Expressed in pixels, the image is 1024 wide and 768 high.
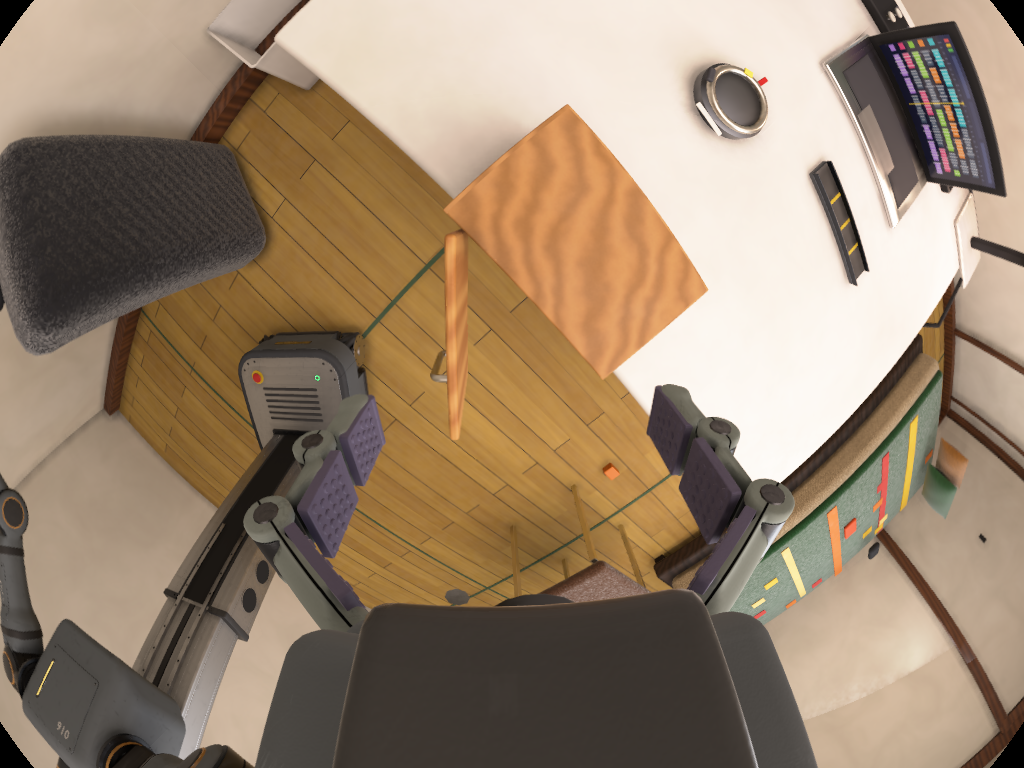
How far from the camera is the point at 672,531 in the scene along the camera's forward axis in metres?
1.76

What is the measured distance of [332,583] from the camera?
0.06m

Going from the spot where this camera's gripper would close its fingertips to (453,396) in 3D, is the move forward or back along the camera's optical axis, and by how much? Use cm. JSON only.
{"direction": "forward", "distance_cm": 13.7}

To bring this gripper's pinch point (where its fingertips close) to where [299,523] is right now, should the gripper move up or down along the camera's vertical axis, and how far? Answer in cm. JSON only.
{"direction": "down", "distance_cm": 2.6}

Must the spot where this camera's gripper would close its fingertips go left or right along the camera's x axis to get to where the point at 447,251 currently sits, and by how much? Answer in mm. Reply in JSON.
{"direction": "left", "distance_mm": 44}

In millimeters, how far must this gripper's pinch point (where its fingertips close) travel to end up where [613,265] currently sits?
196

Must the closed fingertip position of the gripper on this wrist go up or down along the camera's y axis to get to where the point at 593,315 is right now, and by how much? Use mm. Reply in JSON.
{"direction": "up", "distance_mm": 69}

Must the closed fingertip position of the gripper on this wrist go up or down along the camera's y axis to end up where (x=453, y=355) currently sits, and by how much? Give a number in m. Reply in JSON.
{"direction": "up", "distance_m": 0.032}

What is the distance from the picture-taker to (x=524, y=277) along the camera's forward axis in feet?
0.93

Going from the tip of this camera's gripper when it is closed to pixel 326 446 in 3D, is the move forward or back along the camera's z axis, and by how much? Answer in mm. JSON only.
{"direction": "back", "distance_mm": 36}

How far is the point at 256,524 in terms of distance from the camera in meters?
0.07

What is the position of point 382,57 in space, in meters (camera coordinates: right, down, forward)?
(-0.156, -0.394, 0.303)

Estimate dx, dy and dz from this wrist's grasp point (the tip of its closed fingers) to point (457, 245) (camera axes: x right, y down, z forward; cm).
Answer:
(-3.9, -10.6, 9.9)

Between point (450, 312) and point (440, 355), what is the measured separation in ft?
0.58

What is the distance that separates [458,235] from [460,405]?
0.450 ft

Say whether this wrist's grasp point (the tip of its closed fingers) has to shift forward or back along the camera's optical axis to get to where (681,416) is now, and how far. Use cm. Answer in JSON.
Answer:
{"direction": "back", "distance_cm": 2.5}

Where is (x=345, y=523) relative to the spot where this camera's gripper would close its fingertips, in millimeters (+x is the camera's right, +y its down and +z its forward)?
(-53, 31, -39)

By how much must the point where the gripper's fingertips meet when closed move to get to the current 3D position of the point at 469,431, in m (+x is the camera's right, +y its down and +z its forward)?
(-0.165, 0.171, 1.266)

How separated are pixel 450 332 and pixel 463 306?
70 mm

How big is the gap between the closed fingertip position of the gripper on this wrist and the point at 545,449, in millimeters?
1351
